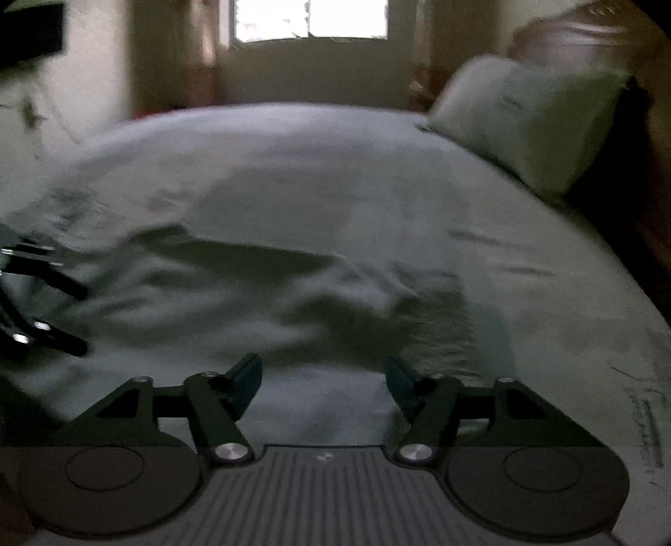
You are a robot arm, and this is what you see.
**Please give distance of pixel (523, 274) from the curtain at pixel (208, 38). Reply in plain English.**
Taking depth into account, pixel (523, 274) and the curtain at pixel (208, 38) are 301.8 cm apart.

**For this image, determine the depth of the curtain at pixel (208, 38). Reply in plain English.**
The distance between the camera and the curtain at pixel (208, 38) comes out to 193.5 cm.

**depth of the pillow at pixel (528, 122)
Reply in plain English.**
The distance between the lens and the pillow at pixel (528, 122) is 48.3 cm.

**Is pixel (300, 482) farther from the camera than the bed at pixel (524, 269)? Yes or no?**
No

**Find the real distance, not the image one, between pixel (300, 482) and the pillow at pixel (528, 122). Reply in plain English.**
As the crow flies, pixel (300, 482) to the pillow at pixel (528, 122) is 71.3 cm.

